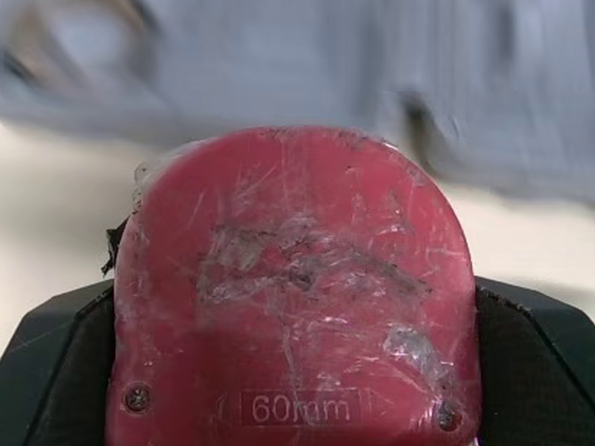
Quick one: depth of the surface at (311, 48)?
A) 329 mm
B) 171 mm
B
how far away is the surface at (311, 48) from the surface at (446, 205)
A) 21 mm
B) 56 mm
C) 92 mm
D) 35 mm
C
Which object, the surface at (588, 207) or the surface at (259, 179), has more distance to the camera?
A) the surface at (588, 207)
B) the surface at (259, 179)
A
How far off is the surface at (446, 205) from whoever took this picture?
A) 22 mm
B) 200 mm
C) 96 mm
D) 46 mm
C
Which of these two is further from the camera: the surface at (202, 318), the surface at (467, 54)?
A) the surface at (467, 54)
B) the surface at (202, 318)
A
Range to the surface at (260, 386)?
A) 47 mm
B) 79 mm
B
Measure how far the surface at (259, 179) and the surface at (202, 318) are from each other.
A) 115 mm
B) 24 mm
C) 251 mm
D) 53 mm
B
